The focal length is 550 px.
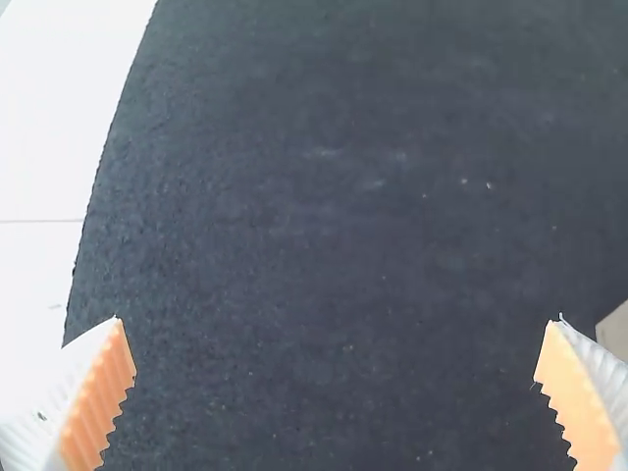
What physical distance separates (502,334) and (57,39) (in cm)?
53.7

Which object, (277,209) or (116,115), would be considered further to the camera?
(116,115)

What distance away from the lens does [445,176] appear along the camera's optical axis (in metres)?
0.401

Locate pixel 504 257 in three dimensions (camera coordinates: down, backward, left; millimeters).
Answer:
(9, -372, -119)

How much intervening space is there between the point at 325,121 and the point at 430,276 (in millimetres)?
151

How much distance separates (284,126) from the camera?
0.416 m

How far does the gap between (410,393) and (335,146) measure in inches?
7.61

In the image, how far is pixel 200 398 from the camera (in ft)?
1.042

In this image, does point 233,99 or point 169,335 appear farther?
point 233,99

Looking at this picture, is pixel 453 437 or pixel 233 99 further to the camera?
pixel 233 99

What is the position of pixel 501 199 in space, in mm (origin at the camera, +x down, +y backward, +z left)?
(-35, -394, -124)

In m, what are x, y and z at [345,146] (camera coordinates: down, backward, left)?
(-0.075, -0.409, -0.006)

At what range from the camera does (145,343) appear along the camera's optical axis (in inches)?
13.04

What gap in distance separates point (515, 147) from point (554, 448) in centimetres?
24.1

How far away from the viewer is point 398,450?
30.9 cm

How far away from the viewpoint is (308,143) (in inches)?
16.13

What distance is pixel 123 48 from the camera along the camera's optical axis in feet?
1.547

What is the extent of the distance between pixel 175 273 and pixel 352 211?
0.132 metres

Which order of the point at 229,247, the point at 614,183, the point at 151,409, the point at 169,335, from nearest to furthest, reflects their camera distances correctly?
the point at 151,409 → the point at 169,335 → the point at 229,247 → the point at 614,183

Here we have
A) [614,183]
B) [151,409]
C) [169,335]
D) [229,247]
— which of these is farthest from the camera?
[614,183]

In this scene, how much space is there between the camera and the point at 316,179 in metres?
0.395

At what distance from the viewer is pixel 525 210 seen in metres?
0.391

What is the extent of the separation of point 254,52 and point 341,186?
16.6cm
